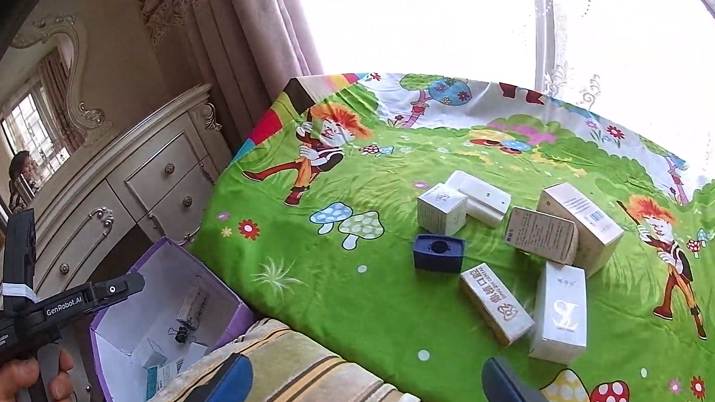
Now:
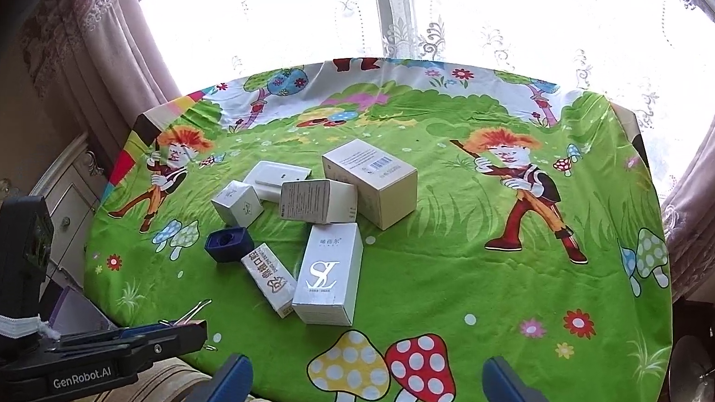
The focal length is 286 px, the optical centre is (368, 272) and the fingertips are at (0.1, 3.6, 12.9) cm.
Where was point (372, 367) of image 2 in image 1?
out of view
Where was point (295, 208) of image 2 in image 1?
[528, 237]
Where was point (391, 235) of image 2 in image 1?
[592, 284]
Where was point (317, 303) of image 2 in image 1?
[565, 341]
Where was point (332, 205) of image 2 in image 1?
[571, 247]
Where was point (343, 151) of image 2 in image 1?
[561, 192]
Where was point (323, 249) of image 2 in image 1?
[561, 288]
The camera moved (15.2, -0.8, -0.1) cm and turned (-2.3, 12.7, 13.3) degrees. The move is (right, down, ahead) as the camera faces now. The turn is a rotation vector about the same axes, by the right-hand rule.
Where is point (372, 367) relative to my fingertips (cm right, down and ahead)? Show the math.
Same point in image 1: out of view, so can't triangulate
Estimated depth ≈ 20.9 cm
Right of the camera ≈ 0.3 cm
Down from the camera ≈ 7.3 cm
From the fingertips = (right, down, depth) − fingertips = (0.3, 7.3, 20.9) − (0.1, 3.6, 12.9) = (0.2, 3.7, 8.0) cm
Would closing now pinch that exact spot? no
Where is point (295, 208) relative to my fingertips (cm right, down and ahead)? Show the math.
Same point in image 1: (528, 237)
Lens distortion: too large to triangulate
Estimated depth ≈ 26.1 cm
Right of the camera ≈ -7.0 cm
Down from the camera ≈ -6.1 cm
From the fingertips = (right, down, depth) − fingertips = (-7.0, -6.1, 26.1) − (0.1, 3.6, 12.9) = (-7.1, -9.7, 13.2) cm
Would closing now pinch that exact spot? no
